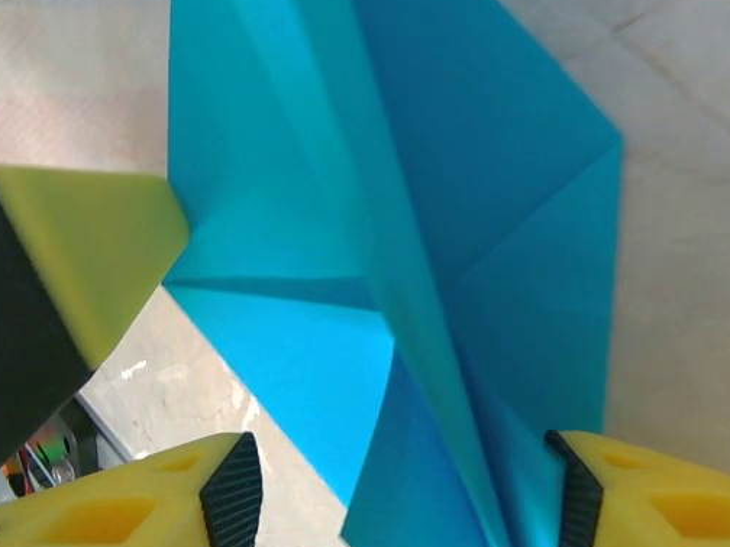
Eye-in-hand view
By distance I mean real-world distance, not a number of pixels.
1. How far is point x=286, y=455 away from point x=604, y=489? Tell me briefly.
Roughly 0.118 metres in a straight line.
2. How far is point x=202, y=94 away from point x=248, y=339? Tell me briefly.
Roughly 0.065 metres in a straight line.
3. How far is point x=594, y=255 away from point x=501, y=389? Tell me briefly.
Roughly 0.032 metres in a straight line.
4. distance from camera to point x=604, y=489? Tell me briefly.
About 0.069 metres.
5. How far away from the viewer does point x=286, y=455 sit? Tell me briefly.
It's roughly 0.171 metres from the lens.
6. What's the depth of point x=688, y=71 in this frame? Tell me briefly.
Depth: 0.071 metres.
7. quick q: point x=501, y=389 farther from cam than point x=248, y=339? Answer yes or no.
No.
